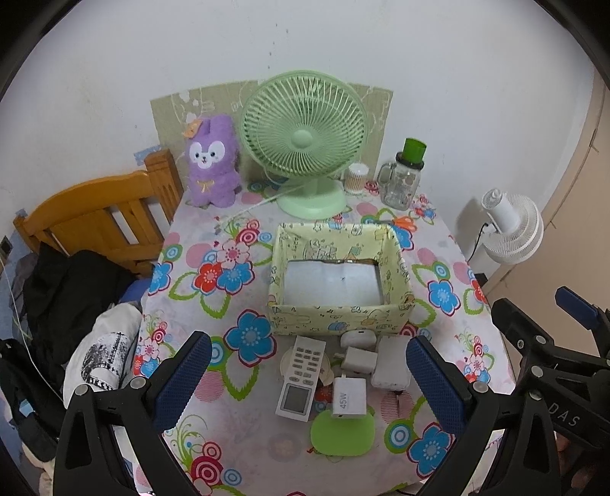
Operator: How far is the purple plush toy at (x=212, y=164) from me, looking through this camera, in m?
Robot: That's 0.457 metres.
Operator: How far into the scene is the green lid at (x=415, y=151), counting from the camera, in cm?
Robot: Looks like 43.8 centimetres.
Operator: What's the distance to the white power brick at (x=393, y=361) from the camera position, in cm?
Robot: It's roughly 30.5 centimetres from the lens.
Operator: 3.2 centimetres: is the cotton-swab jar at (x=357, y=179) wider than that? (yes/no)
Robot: yes
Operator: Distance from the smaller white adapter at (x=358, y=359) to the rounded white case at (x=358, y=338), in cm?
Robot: Somewhere around 3.1 centimetres.
